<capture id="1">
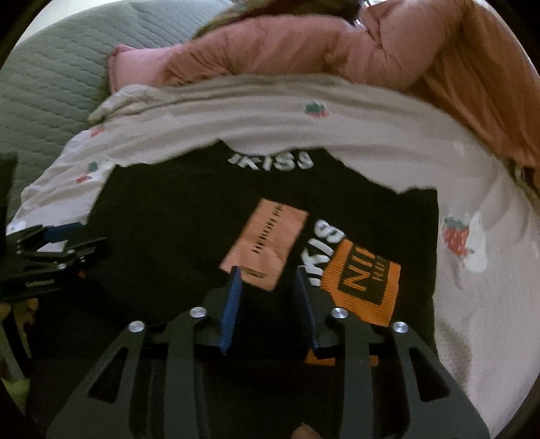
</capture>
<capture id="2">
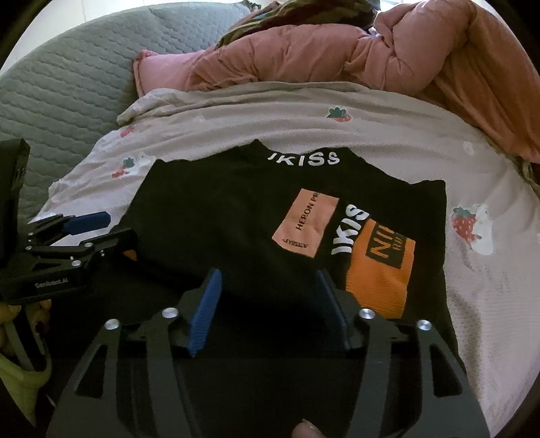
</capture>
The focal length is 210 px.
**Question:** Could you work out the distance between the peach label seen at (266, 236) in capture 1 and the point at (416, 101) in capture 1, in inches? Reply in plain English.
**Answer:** It comes to 17.2 inches.

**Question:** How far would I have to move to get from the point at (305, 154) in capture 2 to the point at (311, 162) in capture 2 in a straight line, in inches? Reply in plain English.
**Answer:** 0.8 inches or so.

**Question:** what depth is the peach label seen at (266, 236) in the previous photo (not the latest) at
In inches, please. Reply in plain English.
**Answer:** I'd say 6.2 inches.

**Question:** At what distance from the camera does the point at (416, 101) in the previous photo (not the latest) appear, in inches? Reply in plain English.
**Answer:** It's roughly 11.7 inches from the lens.

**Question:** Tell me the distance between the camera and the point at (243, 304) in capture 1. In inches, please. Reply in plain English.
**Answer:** About 4.8 inches from the camera.

